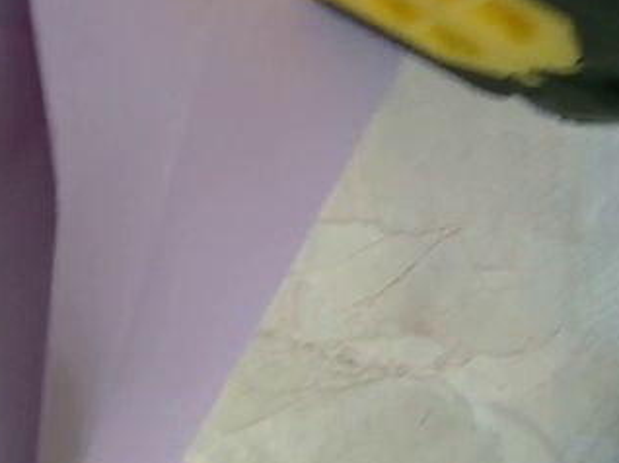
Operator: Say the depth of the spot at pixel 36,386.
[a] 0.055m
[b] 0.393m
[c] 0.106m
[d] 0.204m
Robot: c
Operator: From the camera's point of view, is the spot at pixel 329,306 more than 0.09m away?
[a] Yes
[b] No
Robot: a
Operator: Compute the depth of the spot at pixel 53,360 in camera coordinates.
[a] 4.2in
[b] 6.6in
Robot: a
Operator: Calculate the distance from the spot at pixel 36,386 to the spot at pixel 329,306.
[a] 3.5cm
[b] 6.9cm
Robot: b
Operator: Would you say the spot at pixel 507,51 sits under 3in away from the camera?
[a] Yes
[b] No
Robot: b
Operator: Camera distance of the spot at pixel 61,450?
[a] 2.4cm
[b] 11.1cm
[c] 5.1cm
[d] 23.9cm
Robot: b
